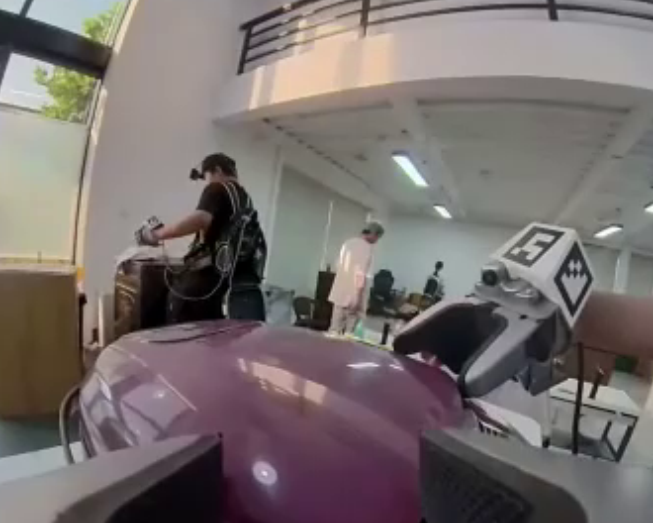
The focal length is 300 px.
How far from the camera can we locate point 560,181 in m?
3.498

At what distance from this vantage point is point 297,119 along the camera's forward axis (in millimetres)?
3631

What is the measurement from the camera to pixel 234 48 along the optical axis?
3.161m

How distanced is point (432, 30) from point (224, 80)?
7.792ft

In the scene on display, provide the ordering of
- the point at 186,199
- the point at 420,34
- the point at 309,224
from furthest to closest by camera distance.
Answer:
the point at 309,224
the point at 186,199
the point at 420,34

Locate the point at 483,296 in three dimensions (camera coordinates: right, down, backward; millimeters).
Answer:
(164, 34, -288)

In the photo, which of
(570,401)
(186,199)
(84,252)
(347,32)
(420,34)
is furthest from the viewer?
(186,199)

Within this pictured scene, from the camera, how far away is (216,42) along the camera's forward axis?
2.960 metres

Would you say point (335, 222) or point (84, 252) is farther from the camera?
point (335, 222)

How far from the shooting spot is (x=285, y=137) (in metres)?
4.234

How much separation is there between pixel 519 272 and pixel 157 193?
318.7 cm

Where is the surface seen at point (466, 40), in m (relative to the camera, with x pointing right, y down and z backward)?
(0.975, -1.573, -1.762)

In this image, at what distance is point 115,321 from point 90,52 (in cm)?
252.8

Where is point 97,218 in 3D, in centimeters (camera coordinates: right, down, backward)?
(-203.8, -41.6, -228.7)

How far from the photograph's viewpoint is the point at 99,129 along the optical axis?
2182mm

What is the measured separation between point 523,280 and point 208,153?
11.597ft

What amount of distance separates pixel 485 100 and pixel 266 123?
2.700m

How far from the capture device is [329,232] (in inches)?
224.23

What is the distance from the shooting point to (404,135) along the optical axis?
353.1 centimetres

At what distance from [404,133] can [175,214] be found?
2797mm

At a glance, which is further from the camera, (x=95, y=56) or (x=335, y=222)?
(x=335, y=222)

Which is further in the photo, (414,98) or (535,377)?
(414,98)

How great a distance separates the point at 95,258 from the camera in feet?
7.547
